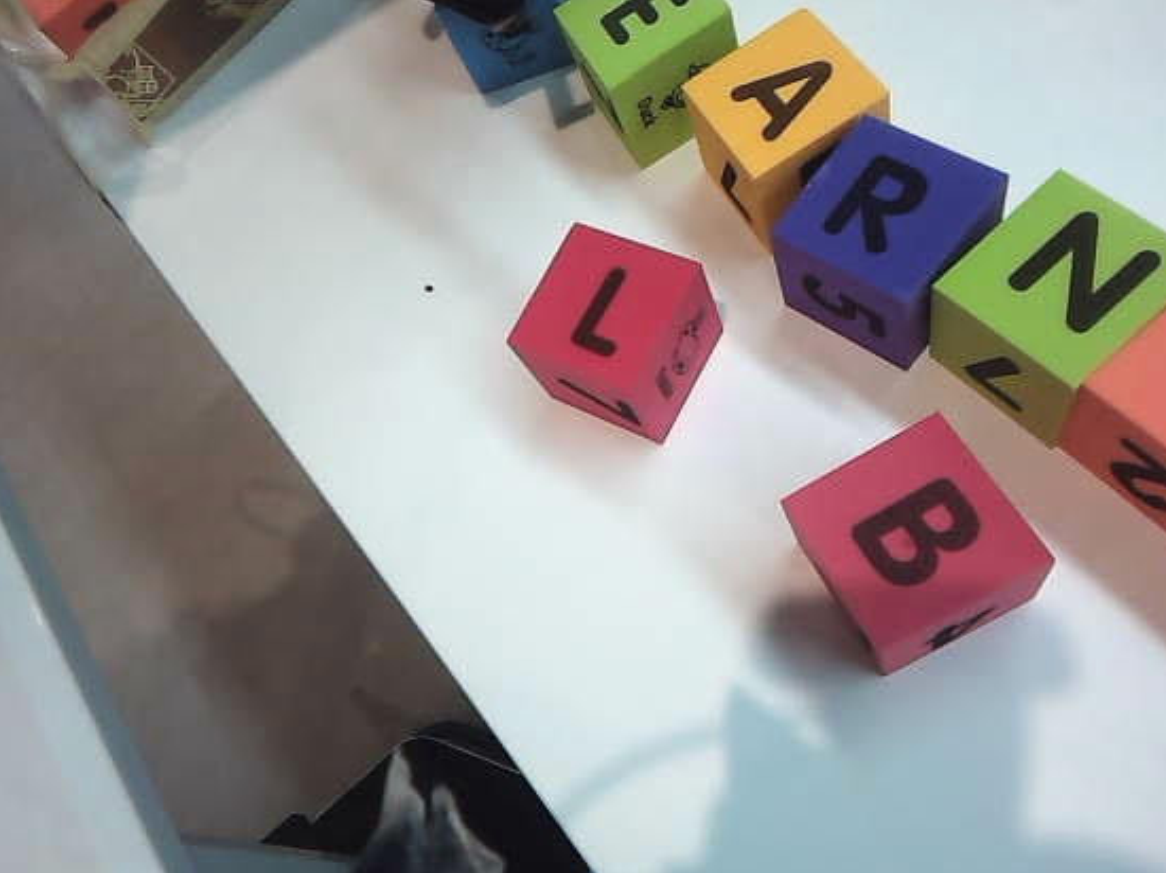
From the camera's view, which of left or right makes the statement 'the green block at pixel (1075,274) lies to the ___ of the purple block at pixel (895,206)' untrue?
left
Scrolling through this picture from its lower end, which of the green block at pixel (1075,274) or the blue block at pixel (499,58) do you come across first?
the green block
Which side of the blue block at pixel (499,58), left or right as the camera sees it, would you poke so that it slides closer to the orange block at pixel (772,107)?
left
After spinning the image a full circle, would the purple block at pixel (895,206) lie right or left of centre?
right
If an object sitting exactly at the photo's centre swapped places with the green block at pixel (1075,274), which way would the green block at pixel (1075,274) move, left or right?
left
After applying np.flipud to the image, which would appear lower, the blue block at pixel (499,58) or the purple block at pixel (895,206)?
the blue block
